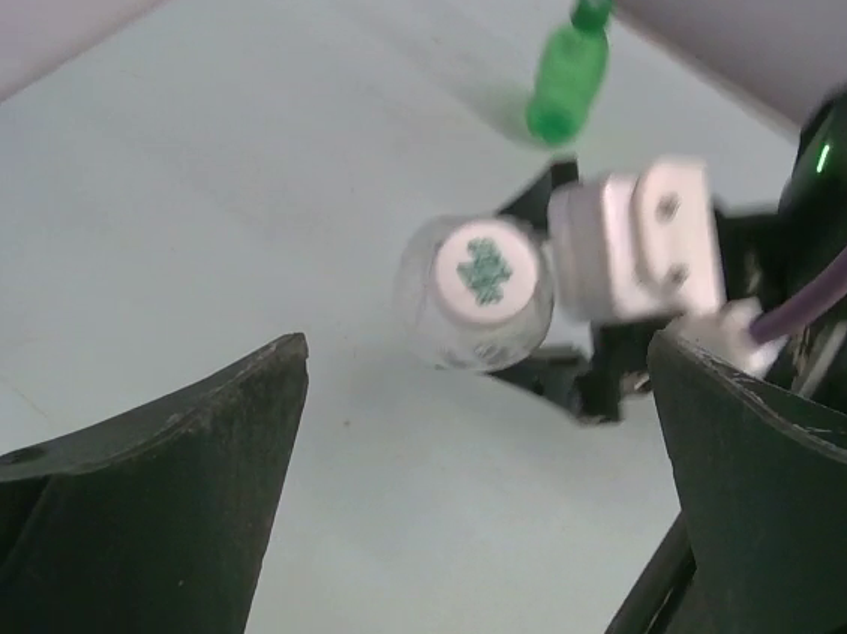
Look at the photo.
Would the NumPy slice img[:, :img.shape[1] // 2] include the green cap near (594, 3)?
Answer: no
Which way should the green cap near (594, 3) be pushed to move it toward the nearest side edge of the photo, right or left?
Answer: right
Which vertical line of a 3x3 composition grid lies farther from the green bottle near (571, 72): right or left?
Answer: left
